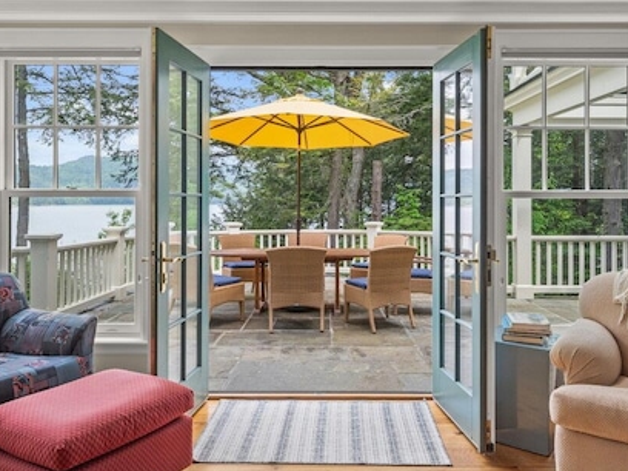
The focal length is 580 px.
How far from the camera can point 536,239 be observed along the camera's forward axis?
5388mm

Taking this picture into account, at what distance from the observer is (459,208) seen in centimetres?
317

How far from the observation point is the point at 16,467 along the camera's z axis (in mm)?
2045

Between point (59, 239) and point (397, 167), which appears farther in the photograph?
point (397, 167)

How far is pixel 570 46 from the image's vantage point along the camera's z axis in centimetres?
363

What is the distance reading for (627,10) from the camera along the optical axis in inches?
138

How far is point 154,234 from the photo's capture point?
115 inches

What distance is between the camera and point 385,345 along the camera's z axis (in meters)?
5.02

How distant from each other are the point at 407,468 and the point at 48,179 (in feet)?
9.28

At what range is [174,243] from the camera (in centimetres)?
333

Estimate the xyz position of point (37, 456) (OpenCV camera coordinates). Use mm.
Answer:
(-944, 757, 1964)

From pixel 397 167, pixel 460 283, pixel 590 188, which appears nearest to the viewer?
pixel 460 283

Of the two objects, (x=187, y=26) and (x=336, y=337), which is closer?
(x=187, y=26)

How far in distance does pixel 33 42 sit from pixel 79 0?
422 millimetres

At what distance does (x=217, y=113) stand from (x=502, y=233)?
26.6 ft

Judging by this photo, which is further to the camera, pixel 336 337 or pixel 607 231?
pixel 336 337

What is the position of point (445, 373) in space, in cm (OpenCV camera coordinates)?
(77, 80, 332)

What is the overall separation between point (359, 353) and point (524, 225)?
5.52 feet

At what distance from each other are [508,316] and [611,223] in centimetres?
168

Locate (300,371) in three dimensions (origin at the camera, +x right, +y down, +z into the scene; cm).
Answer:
(-10, 101, 423)

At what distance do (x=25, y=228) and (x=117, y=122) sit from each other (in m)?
0.94

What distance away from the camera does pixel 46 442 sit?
1.95 metres

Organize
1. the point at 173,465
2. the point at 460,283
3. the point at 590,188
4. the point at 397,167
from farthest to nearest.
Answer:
1. the point at 397,167
2. the point at 590,188
3. the point at 460,283
4. the point at 173,465
